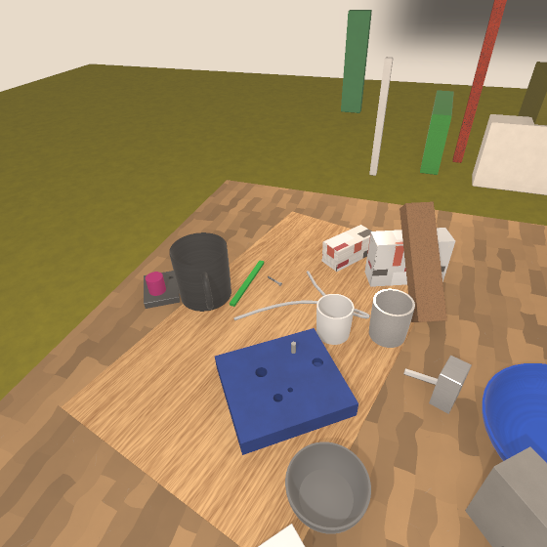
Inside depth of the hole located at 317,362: 9 mm
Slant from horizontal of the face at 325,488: 0 degrees
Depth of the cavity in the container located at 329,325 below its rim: 53 mm
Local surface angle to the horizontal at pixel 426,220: 44 degrees
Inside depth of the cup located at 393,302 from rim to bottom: 65 mm
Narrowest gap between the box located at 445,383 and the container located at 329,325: 140 mm
